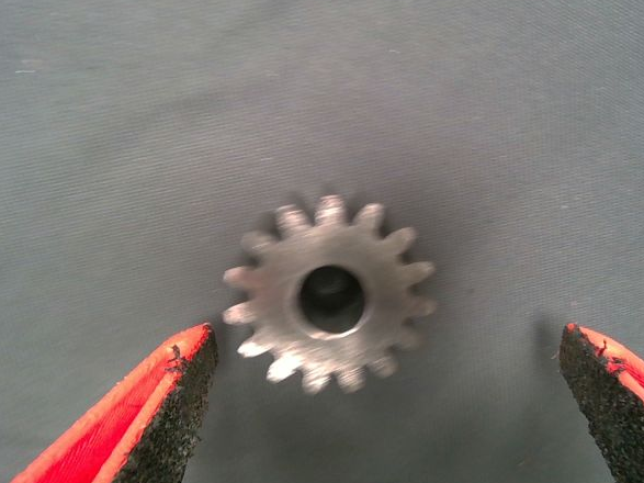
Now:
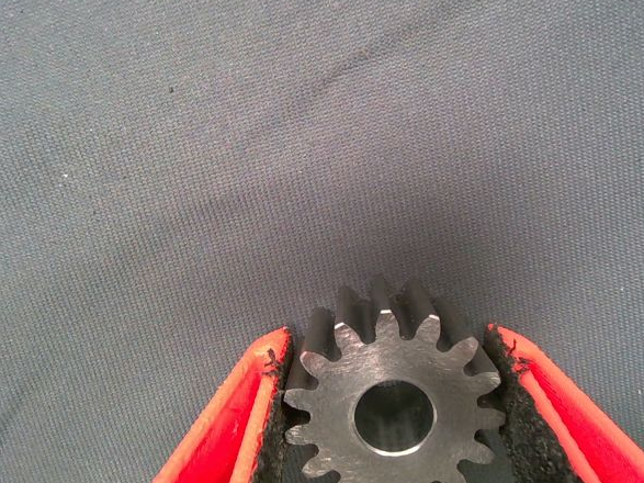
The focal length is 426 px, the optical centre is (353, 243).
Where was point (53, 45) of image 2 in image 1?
out of view
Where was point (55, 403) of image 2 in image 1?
[14, 301]
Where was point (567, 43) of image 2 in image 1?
out of view
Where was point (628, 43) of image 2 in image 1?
out of view
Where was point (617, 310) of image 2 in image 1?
[559, 226]
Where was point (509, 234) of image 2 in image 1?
[467, 149]
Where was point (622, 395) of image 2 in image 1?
[559, 306]
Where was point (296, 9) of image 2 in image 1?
out of view
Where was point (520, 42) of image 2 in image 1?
out of view
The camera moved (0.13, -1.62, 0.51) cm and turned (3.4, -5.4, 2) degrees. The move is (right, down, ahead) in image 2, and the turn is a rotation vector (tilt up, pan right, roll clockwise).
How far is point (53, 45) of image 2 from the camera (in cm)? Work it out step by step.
In image 1: out of view, so can't triangulate
Depth ≈ 8.9 cm
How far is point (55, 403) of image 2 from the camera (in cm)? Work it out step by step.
In image 1: (14, 301)
Lens distortion: too large to triangulate
Depth ≈ 10.2 cm
